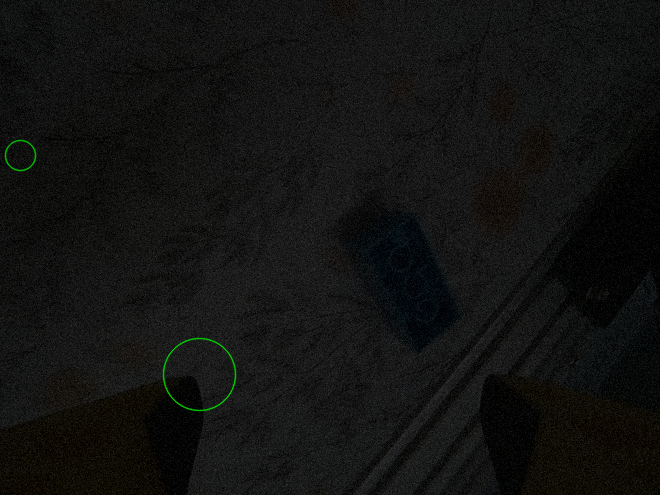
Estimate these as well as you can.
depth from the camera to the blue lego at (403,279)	18.8 centimetres
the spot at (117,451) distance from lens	6.1 centimetres
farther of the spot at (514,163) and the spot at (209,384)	the spot at (514,163)
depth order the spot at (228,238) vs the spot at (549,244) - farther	the spot at (549,244)
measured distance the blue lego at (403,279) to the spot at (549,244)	12.8 centimetres
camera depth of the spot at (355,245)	18.8 centimetres
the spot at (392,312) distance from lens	19.6 centimetres
